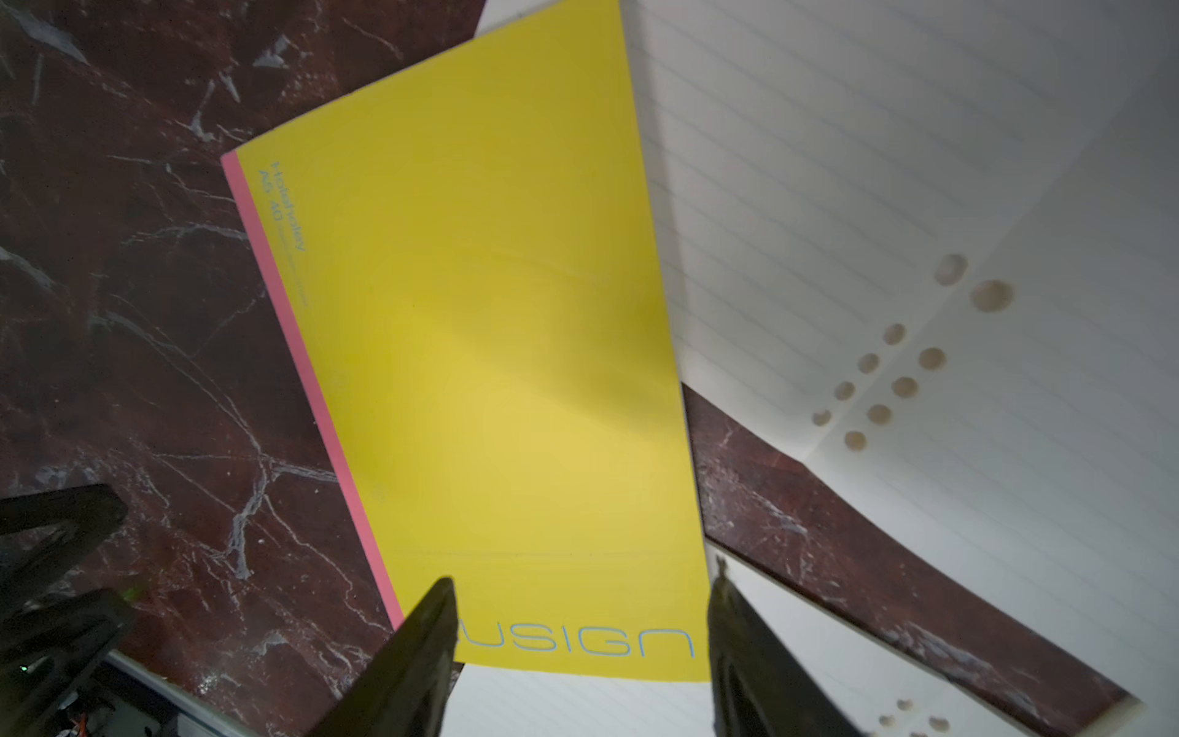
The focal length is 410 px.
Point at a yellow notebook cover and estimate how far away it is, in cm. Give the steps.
Position in the image: (444, 208)
Edge pixels: (417, 65), (514, 667)
Size in the image = sqrt((514 - 417)^2 + (667 - 65)^2) = 610 px
Real size ≈ 21.6 cm
Depth = focal length * real size / size in the image = 410 * 21.6 / 610 = 14.5 cm
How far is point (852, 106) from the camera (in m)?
0.104
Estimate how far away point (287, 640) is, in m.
0.228
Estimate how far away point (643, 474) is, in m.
0.144
